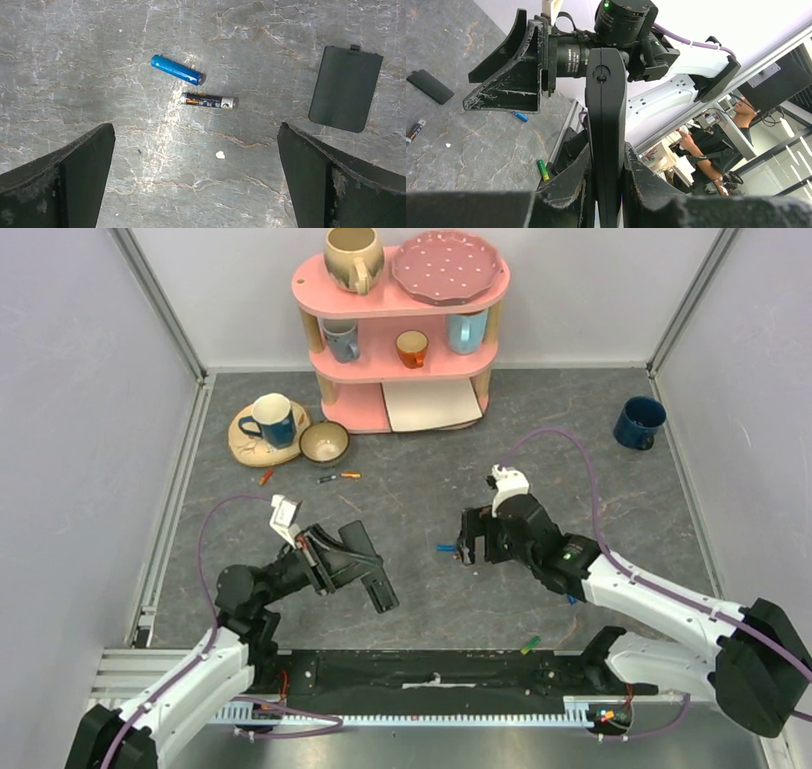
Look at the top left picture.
> Estimate depth: the detached battery cover near 344,89. I need it in centimeters. Leave out the unit.
20.8
> how far ahead along the gripper direction is the black battery near 209,101
I need it in centimeters. Leave out the unit.
6.0
> The blue battery near 176,70: left or right of the hand?
left
> Estimate the left/right move needed to align the gripper with the black battery near 209,101. I need it in centimeters. Leave out the unit. Count right as positive.
1.1
> lateral delta fingertips to the detached battery cover near 344,89
I need it in centimeters. Leave out the unit. Count right as positive.
10.6
